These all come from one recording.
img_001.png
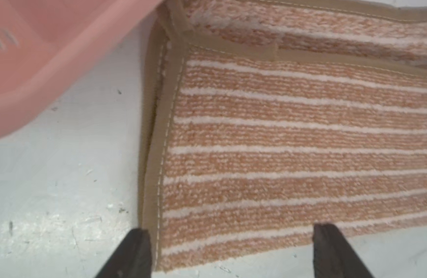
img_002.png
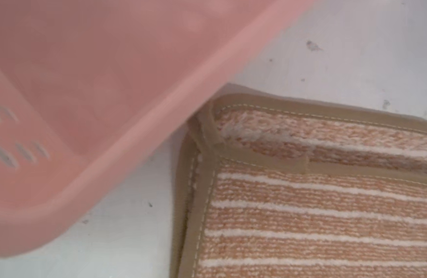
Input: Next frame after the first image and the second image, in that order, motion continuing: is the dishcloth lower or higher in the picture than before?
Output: Lower.
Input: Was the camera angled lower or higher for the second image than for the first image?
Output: Higher.
